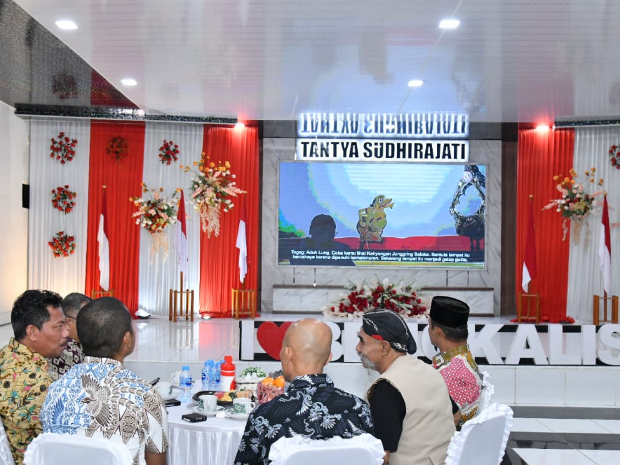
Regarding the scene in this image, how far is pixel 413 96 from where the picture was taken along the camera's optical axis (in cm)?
926

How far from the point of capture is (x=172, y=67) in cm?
791

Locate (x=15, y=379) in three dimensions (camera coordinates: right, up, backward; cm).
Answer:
(-120, -60, -260)

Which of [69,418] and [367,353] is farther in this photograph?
[367,353]

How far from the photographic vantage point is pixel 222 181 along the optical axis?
11.1 meters

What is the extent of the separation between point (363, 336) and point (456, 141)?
32.7ft

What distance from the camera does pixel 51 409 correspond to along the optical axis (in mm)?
2158

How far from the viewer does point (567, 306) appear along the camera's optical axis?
36.9ft

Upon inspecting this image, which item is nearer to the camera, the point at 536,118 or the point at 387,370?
the point at 387,370

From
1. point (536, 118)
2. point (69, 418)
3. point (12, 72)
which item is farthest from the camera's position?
point (536, 118)

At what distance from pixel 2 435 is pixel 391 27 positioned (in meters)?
5.34

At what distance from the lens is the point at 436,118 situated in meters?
10.7

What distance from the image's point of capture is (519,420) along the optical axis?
5.95 metres

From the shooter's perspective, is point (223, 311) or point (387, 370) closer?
point (387, 370)

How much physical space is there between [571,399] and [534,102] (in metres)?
4.69

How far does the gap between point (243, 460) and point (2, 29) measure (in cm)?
646

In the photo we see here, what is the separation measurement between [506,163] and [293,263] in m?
4.32

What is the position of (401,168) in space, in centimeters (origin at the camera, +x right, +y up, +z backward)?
(169, 119, -1220)

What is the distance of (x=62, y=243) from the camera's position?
10964mm

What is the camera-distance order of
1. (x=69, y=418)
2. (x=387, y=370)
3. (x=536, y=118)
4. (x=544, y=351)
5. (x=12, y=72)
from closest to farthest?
1. (x=69, y=418)
2. (x=387, y=370)
3. (x=544, y=351)
4. (x=12, y=72)
5. (x=536, y=118)

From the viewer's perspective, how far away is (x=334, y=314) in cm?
747

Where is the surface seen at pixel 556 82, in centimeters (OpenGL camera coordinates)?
(315, 192, -851)

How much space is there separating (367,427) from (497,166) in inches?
421
